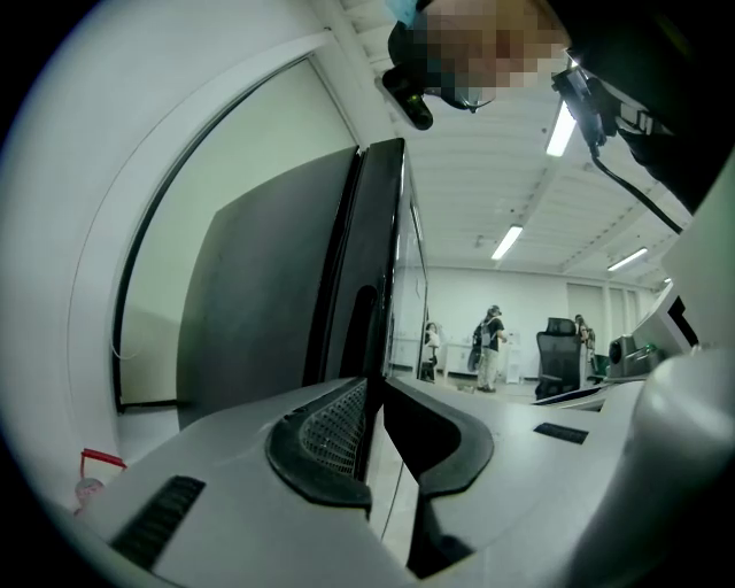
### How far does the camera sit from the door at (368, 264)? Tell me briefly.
About 0.12 meters from the camera.

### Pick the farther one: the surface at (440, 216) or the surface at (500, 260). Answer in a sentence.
I'd go with the surface at (500, 260).

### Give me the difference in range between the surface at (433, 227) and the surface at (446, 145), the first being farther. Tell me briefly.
Close to 1.73 meters.

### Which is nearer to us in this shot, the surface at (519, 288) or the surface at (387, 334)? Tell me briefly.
The surface at (387, 334).

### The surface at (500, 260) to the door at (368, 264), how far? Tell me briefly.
approx 4.83 meters

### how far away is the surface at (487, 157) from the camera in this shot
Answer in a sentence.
I'd say 1.57 meters.

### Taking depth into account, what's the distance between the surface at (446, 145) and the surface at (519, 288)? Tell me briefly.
About 3.86 meters apart.

